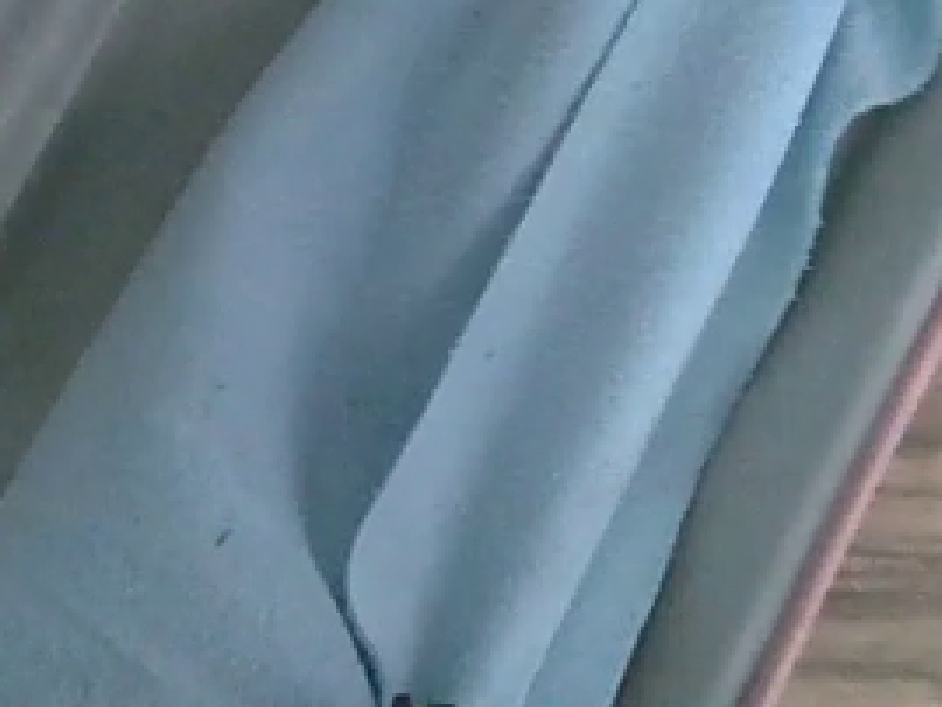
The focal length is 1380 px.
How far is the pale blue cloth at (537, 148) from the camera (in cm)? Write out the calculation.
Real size ≈ 4.2 cm
Opposite edges: (313, 16), (789, 298)
Apparent size = sqrt((789 - 313)^2 + (298 - 16)^2) = 553 px
Depth = focal length * real size / apparent size = 1380 * 4.2 / 553 = 10.5 cm
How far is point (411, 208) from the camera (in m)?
0.10
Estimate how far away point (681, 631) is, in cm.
10.5
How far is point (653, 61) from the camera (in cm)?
10.1
